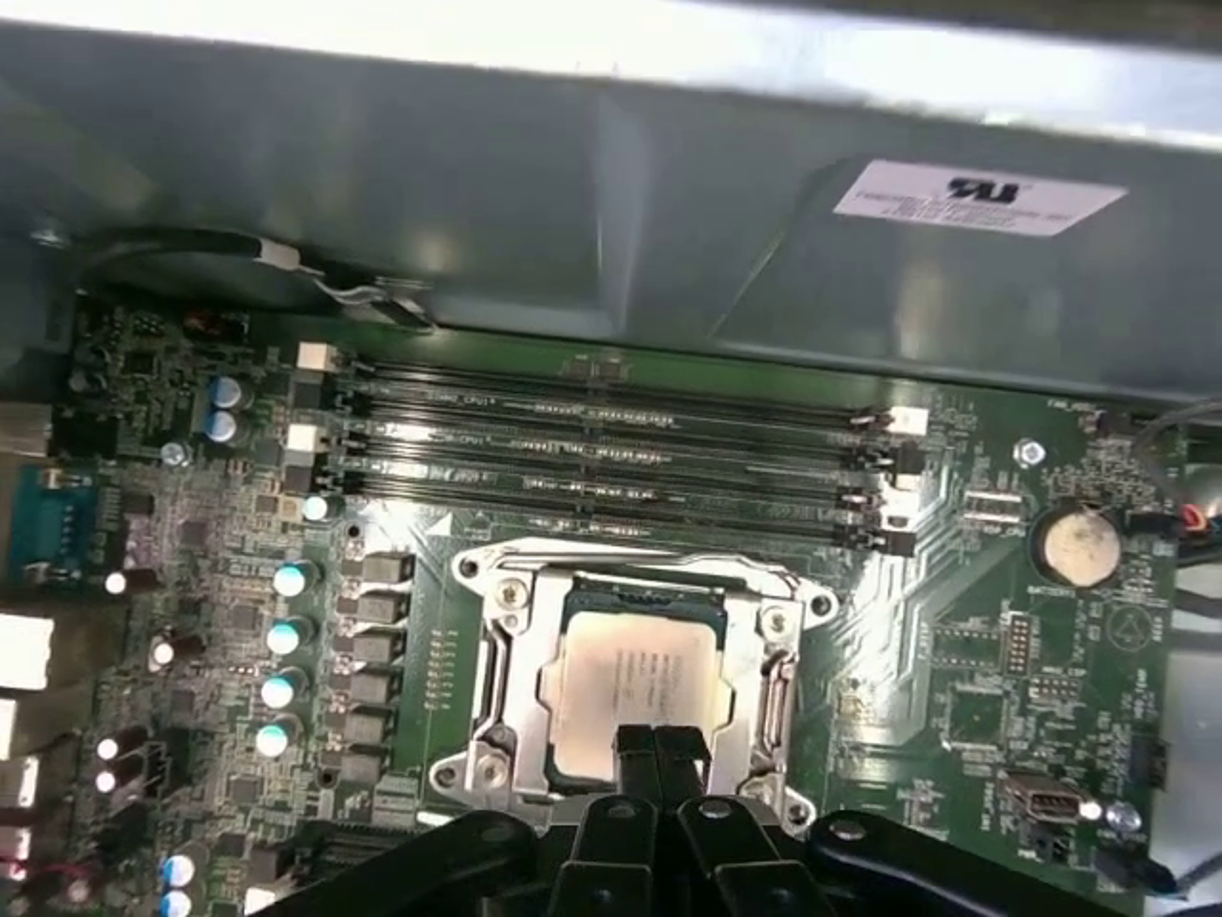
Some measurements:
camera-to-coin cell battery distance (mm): 200
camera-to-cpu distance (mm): 196
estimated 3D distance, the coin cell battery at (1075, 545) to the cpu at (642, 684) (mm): 121
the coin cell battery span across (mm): 24
